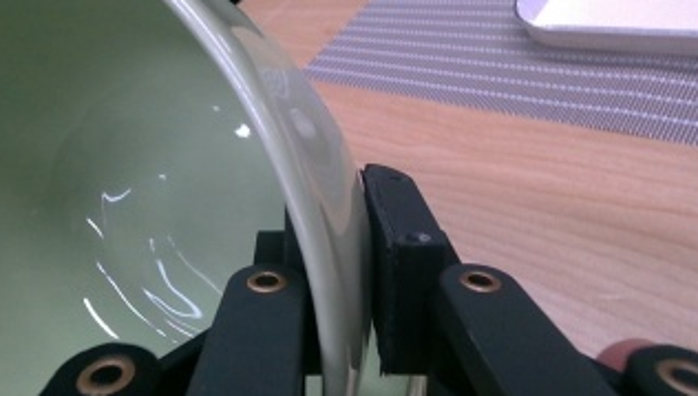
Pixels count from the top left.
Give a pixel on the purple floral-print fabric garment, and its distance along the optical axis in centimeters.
No purple floral-print fabric garment in this image.

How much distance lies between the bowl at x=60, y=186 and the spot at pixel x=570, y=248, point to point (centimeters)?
19.8 centimetres.

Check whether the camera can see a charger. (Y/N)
N.

